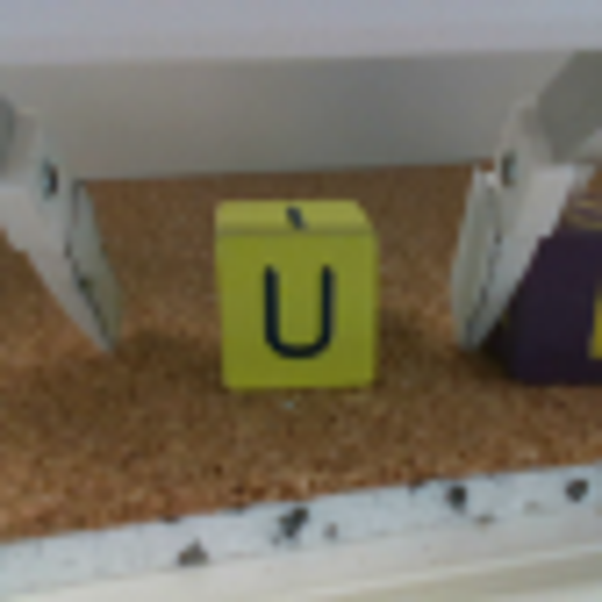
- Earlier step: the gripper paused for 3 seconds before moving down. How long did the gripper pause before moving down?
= The gripper paused for 3 seconds.
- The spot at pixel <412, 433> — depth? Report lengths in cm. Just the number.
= 14.6
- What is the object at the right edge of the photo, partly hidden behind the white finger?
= It is a dark purple block with a yellow marking on it.
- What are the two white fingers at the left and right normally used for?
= They are normally used for gripping and holding things.
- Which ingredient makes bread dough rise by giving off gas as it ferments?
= Yeast
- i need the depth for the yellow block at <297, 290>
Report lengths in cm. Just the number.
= 15.5
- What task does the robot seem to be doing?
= Picking up the yellow-green letter block
